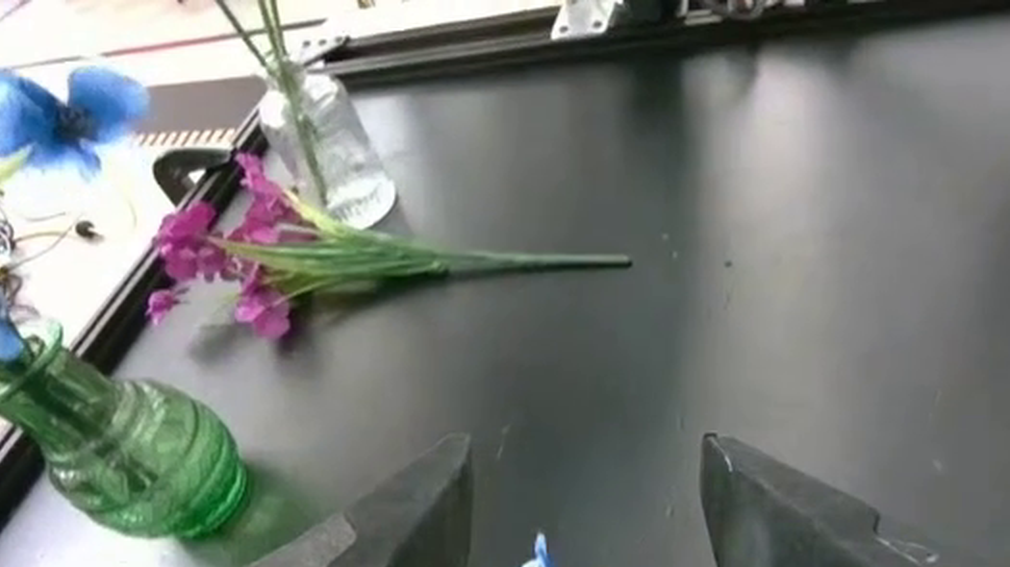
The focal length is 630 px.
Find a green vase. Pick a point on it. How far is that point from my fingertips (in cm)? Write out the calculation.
Where the fingertips would meet: pixel (590, 460), depth ≈ 11.0 cm
Green vase: pixel (145, 468), depth ≈ 29.2 cm
Forward = object depth - fingertip depth = 29.2 - 11.0 = 18.2 cm
Right of the fingertips ≈ -19.4 cm
Down from the fingertips ≈ 3.6 cm
Total distance = √(forward² + right² + down²) = √(18.2² + (-19.4)² + 3.6²) = 26.8 cm
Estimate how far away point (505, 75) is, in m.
0.568
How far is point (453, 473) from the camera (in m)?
0.087
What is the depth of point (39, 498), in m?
0.390
